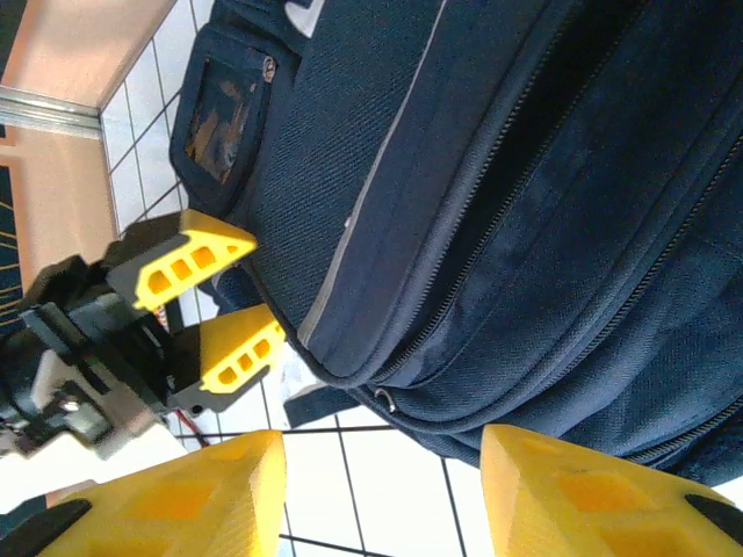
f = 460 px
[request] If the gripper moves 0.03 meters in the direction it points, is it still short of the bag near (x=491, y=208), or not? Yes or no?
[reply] Yes
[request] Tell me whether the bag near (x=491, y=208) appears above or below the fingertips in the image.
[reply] Above
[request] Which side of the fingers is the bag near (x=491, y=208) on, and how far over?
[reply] Right 3.5 centimeters
